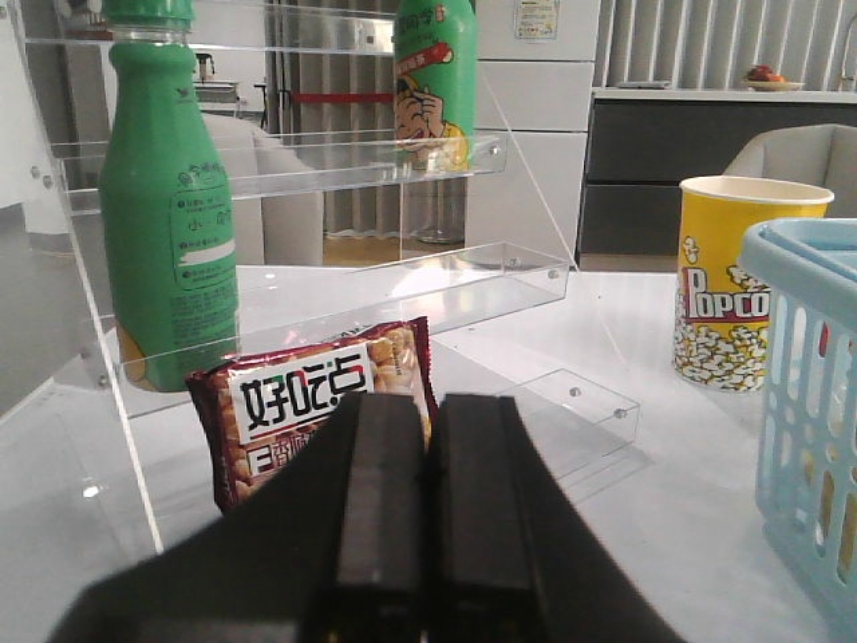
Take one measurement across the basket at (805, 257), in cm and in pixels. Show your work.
Physical size: about 20.7 cm
Opposite edges: (798, 219), (798, 579)
Size in pixels = 579 - 219 = 360 px
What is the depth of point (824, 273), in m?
0.301
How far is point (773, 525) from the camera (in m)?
0.399
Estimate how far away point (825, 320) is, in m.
0.296
